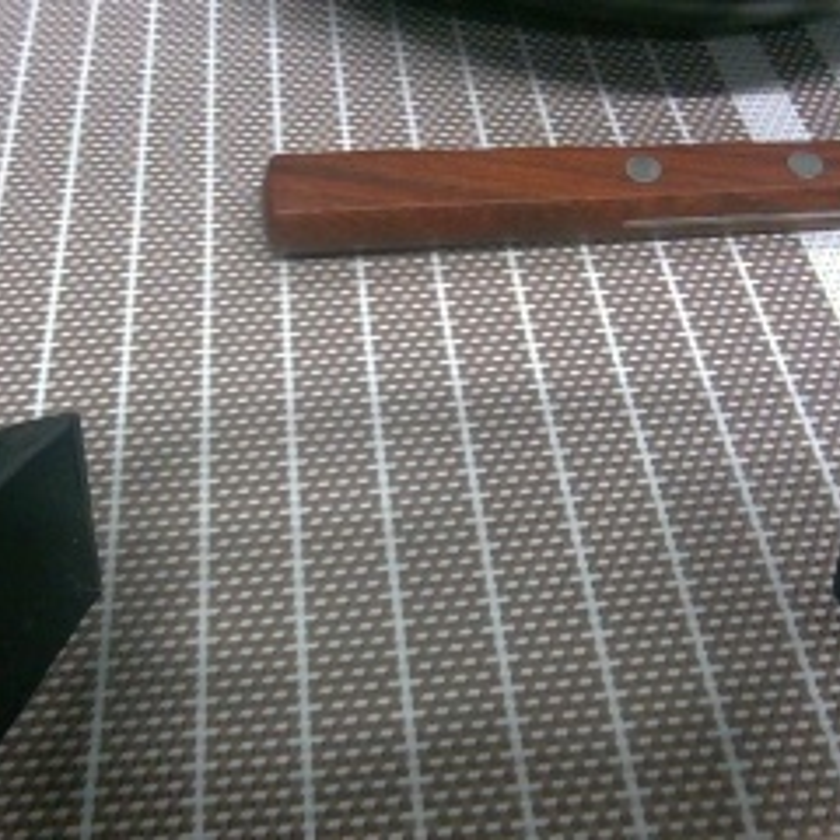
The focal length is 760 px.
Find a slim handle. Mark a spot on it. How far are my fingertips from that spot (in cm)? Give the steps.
Where the fingertips would meet: at (460, 471), depth ≈ 11.4 cm
Slim handle: at (351, 201), depth ≈ 12.0 cm
Ahead = object depth − fingertip depth = 12.0 − 11.4 = 0.6 cm
Right of the fingertips ≈ -1.7 cm
Down from the fingertips ≈ -4.2 cm
Total distance = √(ahead² + right² + down²) = √(0.6² + (-1.7)² + (-4.2)²) = 4.6 cm
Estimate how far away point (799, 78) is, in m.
0.15
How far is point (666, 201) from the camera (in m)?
0.12
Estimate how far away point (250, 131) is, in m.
0.14
